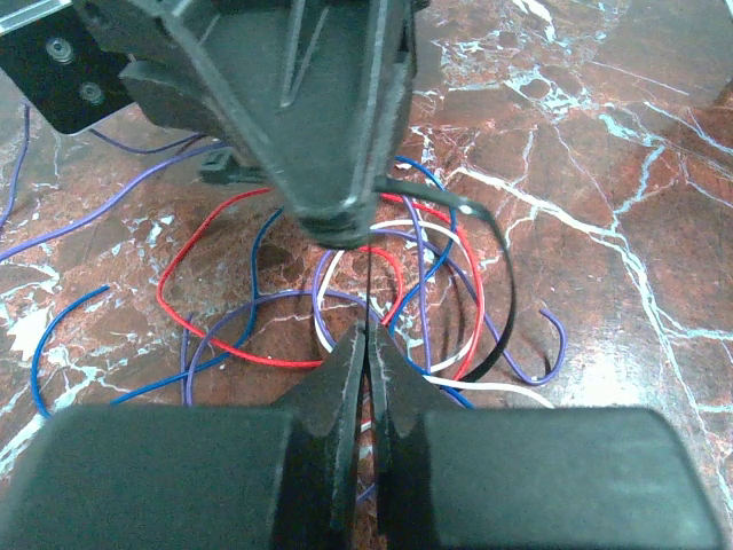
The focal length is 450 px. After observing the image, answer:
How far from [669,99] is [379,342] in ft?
0.790

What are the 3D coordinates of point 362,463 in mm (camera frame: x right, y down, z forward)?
(-1, 43, 102)

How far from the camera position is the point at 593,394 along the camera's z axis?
0.522 ft

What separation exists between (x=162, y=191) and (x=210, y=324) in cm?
8.1

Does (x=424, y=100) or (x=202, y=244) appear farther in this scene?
(x=424, y=100)

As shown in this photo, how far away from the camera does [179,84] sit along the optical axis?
14.6cm

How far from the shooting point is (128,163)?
0.228 metres

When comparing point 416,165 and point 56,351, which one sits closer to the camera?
point 56,351

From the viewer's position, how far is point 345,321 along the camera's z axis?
17.6cm

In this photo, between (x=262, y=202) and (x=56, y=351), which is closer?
(x=56, y=351)

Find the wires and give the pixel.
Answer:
[424, 288]

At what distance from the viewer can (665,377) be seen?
0.162m

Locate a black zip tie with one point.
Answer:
[512, 293]

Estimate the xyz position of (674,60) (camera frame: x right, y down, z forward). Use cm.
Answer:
(18.8, -13.3, 27.2)

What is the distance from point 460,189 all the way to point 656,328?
0.330ft

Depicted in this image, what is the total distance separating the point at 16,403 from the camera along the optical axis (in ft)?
0.521

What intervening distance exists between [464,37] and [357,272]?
0.641ft

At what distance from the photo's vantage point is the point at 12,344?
17.2 centimetres

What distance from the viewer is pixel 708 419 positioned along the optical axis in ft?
0.504
